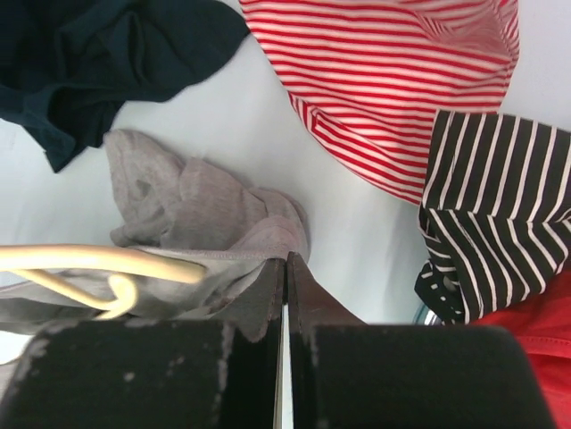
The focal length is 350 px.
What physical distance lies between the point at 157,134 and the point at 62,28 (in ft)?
0.451

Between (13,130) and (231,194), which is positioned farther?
(13,130)

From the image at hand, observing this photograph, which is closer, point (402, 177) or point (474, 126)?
point (474, 126)

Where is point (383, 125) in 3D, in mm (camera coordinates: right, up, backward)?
(82, 80, -306)

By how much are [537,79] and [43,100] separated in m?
0.475

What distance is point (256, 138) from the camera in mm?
370

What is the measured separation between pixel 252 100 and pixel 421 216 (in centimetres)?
22.5

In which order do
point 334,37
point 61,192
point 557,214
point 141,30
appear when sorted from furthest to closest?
point 61,192 → point 141,30 → point 334,37 → point 557,214

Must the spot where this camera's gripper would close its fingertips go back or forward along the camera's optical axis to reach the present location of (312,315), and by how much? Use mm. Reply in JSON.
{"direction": "back", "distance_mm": 69}

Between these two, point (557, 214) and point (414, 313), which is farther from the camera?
point (414, 313)

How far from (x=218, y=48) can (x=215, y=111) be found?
6.7 cm

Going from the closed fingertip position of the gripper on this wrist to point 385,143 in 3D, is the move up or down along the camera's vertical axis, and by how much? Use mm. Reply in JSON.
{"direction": "up", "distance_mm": 81}

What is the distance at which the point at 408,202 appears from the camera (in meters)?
0.332

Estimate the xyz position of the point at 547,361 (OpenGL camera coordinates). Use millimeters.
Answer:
(153, -86, -204)

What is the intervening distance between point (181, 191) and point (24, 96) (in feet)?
0.732

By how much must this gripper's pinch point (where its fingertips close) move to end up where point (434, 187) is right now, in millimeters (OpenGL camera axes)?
(90, 35, -64)

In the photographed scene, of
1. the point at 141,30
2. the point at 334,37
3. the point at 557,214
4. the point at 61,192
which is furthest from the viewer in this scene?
the point at 61,192

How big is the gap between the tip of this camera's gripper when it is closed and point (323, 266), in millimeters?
199

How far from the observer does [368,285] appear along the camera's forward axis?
333 mm

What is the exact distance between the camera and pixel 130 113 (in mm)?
405

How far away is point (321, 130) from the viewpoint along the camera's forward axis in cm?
32.7

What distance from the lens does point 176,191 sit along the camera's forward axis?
0.329 metres

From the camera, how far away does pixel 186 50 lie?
14.80 inches

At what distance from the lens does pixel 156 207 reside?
1.179 feet

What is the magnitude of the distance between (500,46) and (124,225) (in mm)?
383

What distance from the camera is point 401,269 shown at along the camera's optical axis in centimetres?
32.8

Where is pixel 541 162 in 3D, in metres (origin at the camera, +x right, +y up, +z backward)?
(0.143, 0.031, -0.196)
